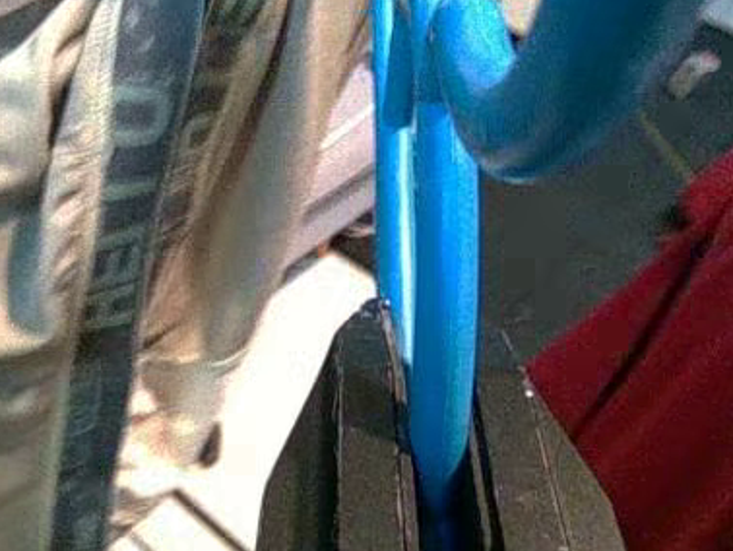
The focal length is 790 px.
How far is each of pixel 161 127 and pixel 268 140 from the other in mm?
50

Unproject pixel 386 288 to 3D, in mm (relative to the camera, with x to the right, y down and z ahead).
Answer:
(2, 1, 102)

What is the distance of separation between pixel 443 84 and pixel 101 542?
10.92 inches

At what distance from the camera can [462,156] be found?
0.072 meters

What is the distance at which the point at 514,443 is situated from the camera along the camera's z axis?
0.078m

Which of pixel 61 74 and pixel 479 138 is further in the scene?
pixel 61 74

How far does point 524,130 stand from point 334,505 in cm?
3.7

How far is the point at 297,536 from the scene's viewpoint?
0.070 metres

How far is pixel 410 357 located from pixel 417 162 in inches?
0.88

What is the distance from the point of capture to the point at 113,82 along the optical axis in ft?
0.734

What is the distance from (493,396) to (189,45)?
17.5 centimetres

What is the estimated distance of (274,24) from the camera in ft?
0.813

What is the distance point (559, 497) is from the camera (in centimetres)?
7.4

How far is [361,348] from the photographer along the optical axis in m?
0.086

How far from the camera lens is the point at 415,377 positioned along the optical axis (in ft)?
0.251

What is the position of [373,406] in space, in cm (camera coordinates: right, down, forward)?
(0.1, 1.3, 7.9)

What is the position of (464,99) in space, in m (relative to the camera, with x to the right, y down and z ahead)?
(0.007, -0.014, 0.060)

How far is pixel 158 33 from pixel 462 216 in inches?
7.02

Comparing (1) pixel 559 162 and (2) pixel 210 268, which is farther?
(2) pixel 210 268

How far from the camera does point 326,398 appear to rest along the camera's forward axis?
8.0cm

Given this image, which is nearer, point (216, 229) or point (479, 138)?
point (479, 138)
